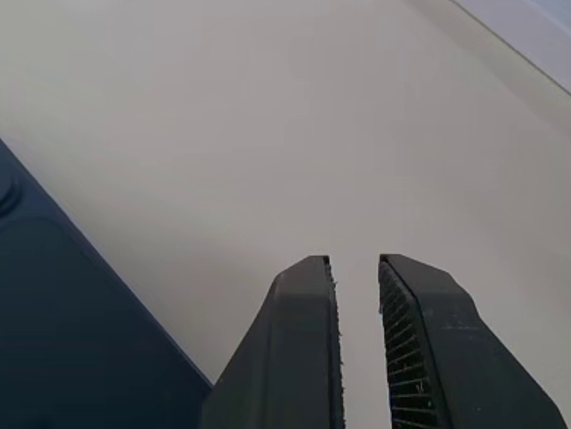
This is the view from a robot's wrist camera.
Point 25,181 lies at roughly 16.9 cm from the camera.
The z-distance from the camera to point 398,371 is 7.6 cm.
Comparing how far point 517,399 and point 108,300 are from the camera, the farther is point 108,300.
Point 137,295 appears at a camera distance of 16.1 cm.
